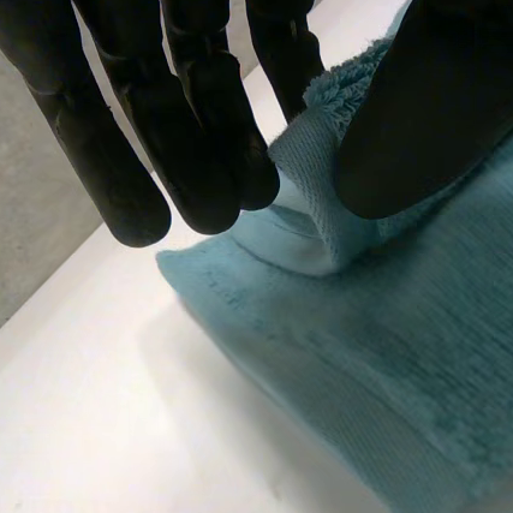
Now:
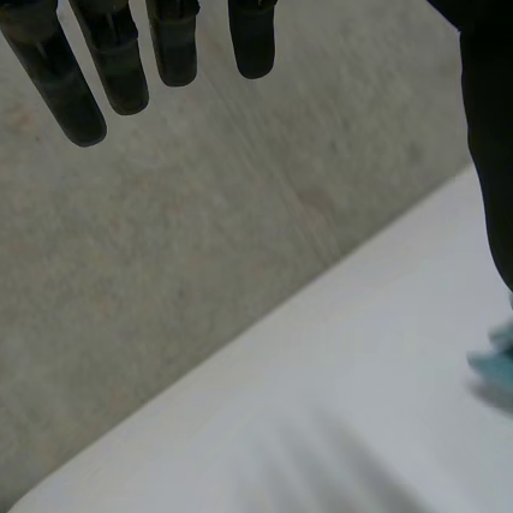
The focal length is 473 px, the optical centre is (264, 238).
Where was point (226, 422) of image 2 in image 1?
[3, 386]
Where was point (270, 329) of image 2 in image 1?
[70, 270]
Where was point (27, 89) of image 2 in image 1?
out of view
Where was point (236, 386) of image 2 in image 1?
[24, 342]
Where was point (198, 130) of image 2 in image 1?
out of view
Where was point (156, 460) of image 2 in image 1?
out of view
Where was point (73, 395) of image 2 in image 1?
out of view
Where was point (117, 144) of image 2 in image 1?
out of view
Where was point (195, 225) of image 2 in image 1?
out of view
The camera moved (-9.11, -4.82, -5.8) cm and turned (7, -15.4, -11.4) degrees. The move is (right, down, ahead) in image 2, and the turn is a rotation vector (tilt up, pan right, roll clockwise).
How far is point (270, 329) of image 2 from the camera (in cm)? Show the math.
Match in image 1: (70, 270)
Lens distortion: small
Corrected for the turn = (70, 270) rotated by (-7, 15.4, 11.4) degrees = (197, 300)
Parallax in x = 197 − 270 = -73 px
Pixels from centre = 197 − 264 = -67 px
Depth = (focal length × move right − pixels from centre × move ahead) ÷ parallax = (473 × (-9.11) − (-67) × (-5.8)) ÷ (-73) = (-4309.03 − 388.6) ÷ (-73) = -4697.63 ÷ (-73) = 64.4 cm
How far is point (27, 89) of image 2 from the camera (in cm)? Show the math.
Match in image 1: out of view, so can't triangulate
Estimated depth ≈ 59.9 cm
